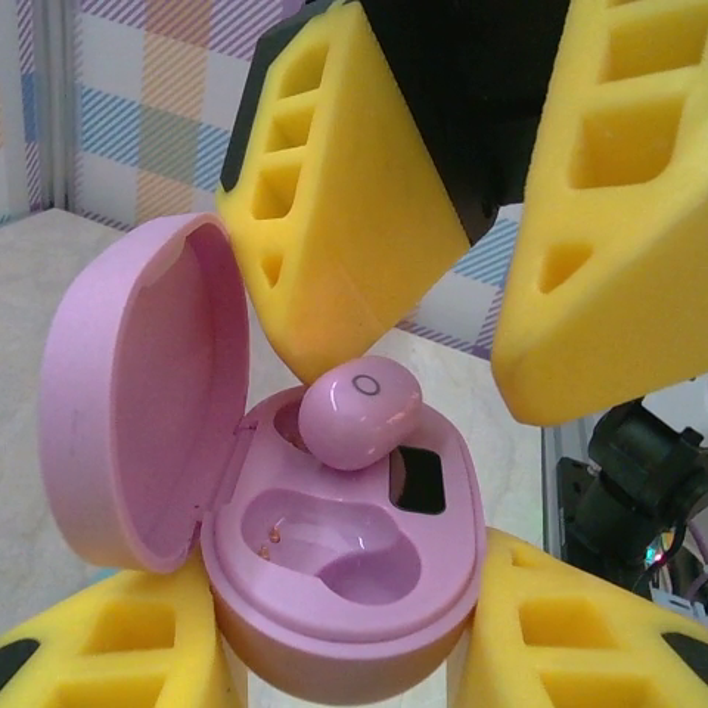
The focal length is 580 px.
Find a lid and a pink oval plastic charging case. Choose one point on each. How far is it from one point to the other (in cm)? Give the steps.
Lid: at (146, 360), depth ≈ 7.4 cm
Pink oval plastic charging case: at (342, 574), depth ≈ 7.7 cm
Difference in the image plane ≈ 3.8 cm
Depth difference = 7.7 − 7.4 = 0.3 cm
Distance = √(difference in the image plane² + depth difference²) = √(3.8² + 0.3²) = 3.8 cm
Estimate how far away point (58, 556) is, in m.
0.38
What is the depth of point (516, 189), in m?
0.14
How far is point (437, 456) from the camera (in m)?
0.09
